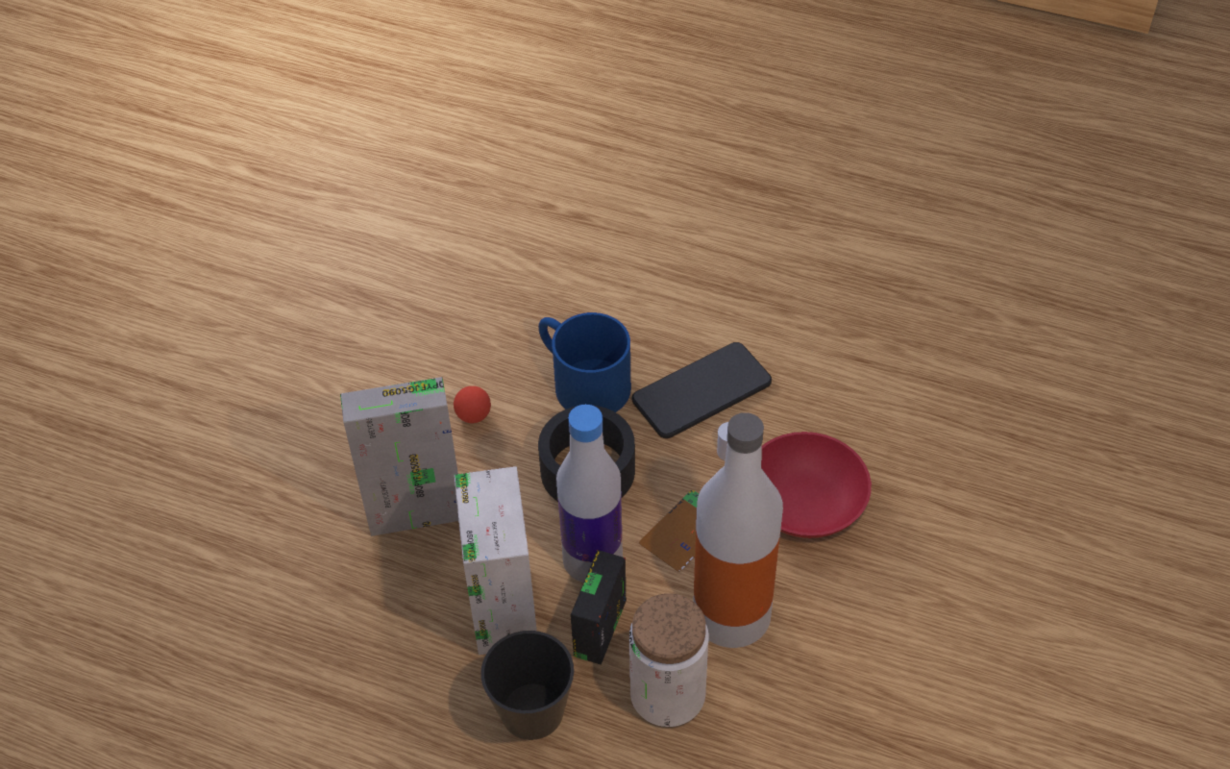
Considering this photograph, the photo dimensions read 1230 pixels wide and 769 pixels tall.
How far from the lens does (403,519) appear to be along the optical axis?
64.90 inches

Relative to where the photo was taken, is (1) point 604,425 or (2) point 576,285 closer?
(1) point 604,425

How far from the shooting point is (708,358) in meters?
1.788

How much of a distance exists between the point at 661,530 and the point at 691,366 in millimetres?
210

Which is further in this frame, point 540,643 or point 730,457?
point 540,643

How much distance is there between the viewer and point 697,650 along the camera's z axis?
143.3 cm

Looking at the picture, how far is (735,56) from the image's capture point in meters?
2.112

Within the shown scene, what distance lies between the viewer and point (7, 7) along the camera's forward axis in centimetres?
220.1

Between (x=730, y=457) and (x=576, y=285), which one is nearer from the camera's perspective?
(x=730, y=457)

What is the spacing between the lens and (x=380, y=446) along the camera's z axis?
155.0 cm

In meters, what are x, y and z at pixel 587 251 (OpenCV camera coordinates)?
(-0.032, -0.154, 1.902)

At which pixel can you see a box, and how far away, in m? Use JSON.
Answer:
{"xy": [403, 455], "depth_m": 1.567}

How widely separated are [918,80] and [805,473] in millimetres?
639

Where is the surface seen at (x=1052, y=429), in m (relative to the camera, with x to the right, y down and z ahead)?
(0.462, 0.047, 1.730)

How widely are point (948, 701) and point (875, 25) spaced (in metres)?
0.980

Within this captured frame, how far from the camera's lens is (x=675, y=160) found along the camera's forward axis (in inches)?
78.51

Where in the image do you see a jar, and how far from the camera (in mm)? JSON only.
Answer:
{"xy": [668, 659], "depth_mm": 1424}

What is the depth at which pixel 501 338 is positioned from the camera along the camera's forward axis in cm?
182.1

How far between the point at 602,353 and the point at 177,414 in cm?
46.3
